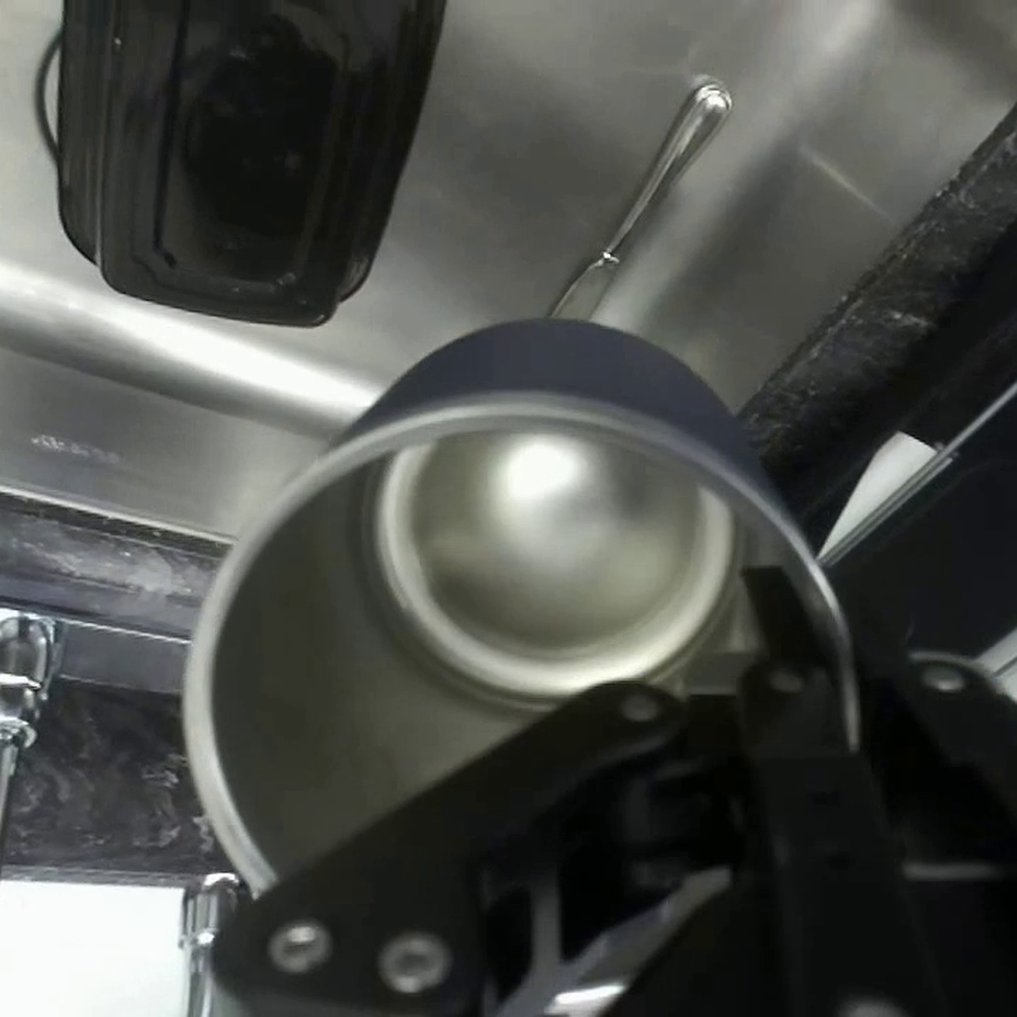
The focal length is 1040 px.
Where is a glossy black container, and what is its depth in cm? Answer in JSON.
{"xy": [236, 103], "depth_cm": 43.1}
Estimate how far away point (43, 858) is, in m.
0.500
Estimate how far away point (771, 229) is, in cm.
54.9
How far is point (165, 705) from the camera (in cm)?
57.2
